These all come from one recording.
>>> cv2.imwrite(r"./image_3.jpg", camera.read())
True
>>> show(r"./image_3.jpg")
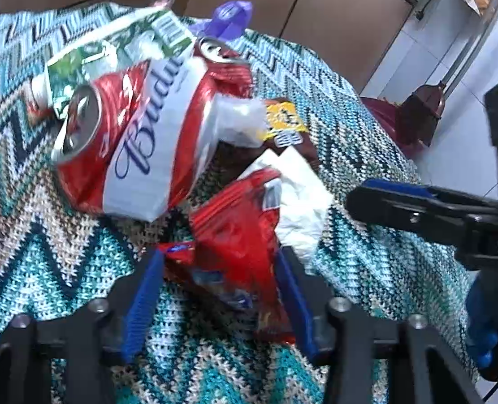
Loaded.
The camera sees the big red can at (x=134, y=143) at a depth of 124 millimetres.
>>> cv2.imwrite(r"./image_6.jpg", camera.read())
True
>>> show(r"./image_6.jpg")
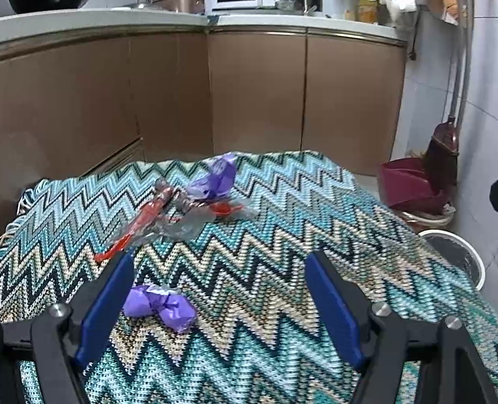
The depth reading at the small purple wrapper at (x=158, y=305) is 230 millimetres.
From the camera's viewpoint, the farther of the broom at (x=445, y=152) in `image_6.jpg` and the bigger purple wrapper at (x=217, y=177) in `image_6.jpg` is the broom.
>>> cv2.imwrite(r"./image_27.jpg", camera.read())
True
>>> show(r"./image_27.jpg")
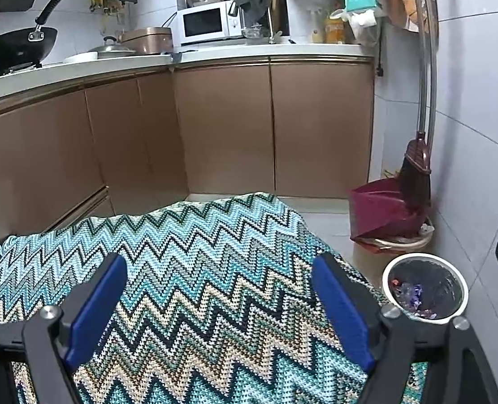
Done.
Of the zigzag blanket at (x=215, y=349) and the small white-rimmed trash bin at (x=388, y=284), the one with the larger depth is the small white-rimmed trash bin.
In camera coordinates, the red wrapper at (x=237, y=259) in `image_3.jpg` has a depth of 101 millimetres.
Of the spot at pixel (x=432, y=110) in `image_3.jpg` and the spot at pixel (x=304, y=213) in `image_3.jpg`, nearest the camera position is the spot at pixel (x=304, y=213) in `image_3.jpg`.
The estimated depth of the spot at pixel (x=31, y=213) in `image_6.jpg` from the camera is 351 millimetres.
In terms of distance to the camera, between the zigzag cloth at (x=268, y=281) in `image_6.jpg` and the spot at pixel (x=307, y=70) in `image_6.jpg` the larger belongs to the spot at pixel (x=307, y=70) in `image_6.jpg`.
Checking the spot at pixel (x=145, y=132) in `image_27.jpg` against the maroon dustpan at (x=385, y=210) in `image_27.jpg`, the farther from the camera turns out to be the spot at pixel (x=145, y=132) in `image_27.jpg`.
